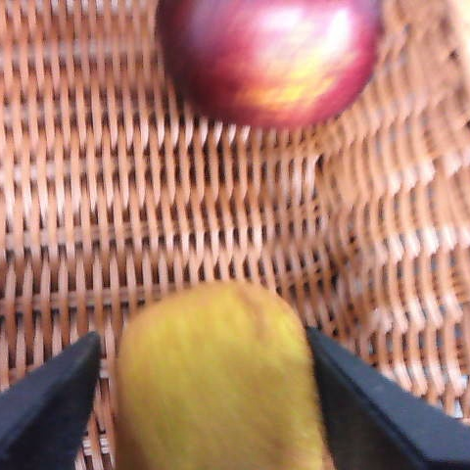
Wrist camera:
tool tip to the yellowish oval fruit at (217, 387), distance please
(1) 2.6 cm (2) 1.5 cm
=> 1
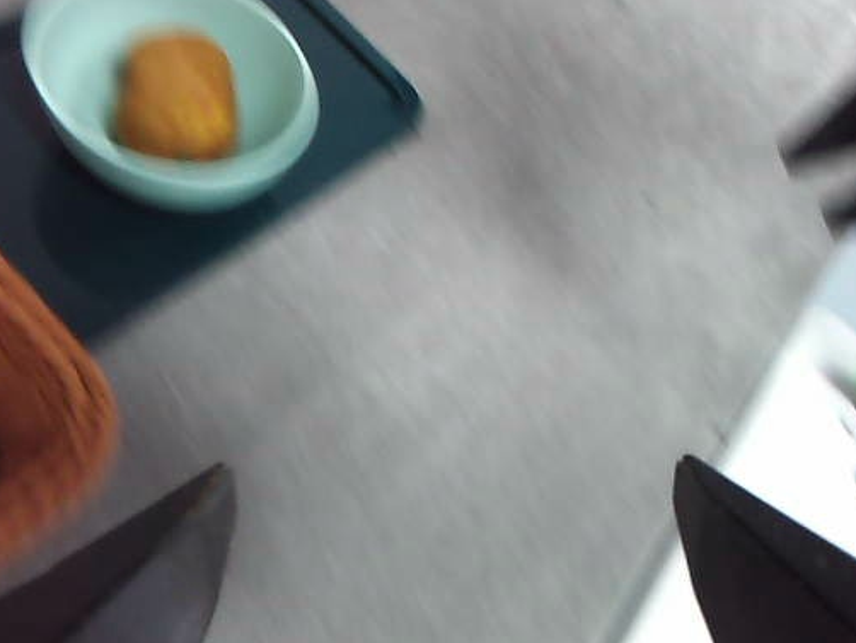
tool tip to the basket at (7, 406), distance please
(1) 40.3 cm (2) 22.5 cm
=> 2
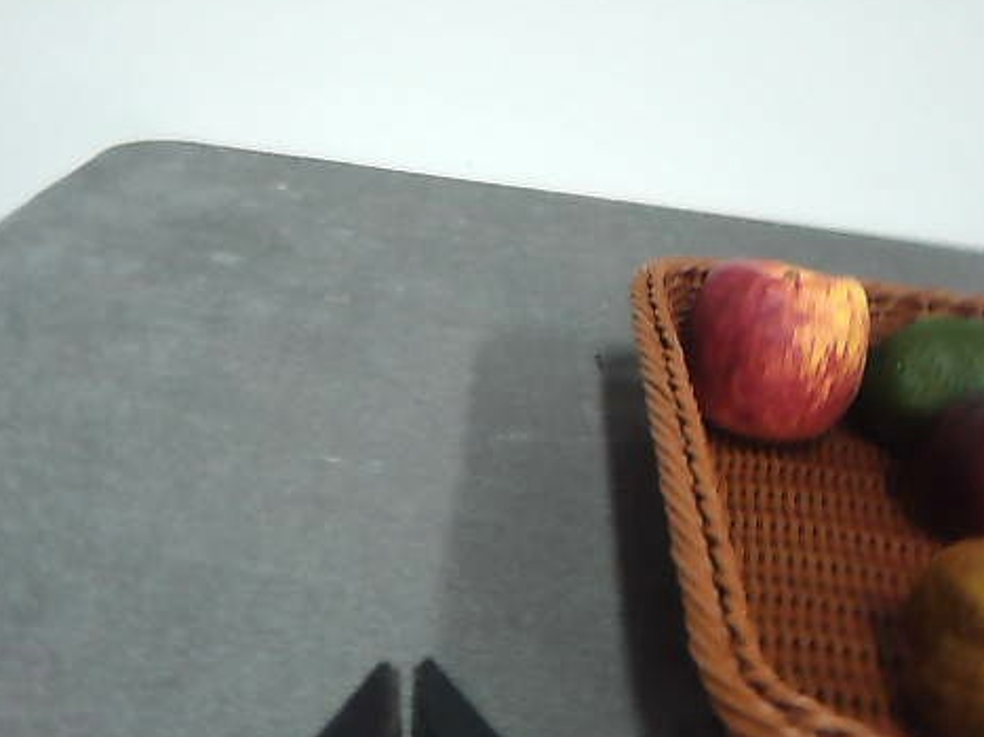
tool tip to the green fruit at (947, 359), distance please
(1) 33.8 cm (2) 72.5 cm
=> 1
